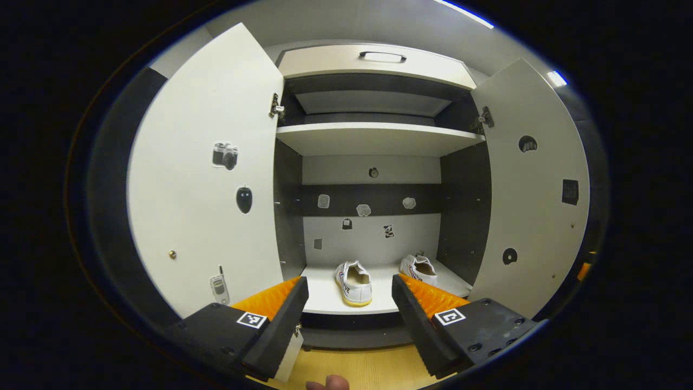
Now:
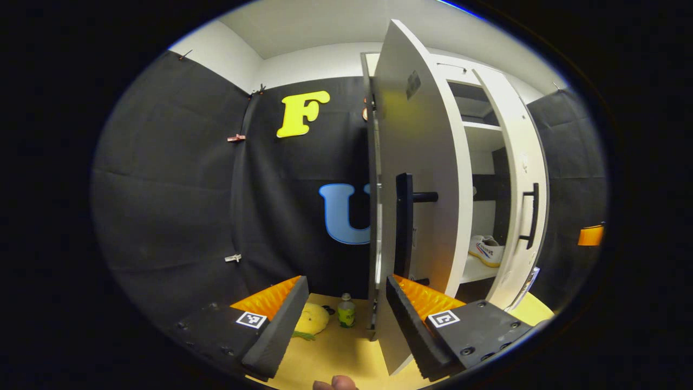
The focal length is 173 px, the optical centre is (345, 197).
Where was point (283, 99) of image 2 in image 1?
hidden
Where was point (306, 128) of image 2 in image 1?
hidden
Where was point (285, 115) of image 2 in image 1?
hidden
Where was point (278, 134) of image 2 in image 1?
hidden
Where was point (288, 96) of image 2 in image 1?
hidden
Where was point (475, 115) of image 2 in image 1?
[425, 114]
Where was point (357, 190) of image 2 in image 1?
hidden
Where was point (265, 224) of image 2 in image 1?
hidden
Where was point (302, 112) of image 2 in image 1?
hidden
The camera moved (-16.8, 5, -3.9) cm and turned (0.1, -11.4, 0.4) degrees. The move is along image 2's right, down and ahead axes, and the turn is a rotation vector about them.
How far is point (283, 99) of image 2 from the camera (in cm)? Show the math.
In image 1: hidden, so can't triangulate
Estimated depth ≈ 81.0 cm
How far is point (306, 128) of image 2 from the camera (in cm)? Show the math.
In image 1: hidden, so can't triangulate
Estimated depth ≈ 79.4 cm
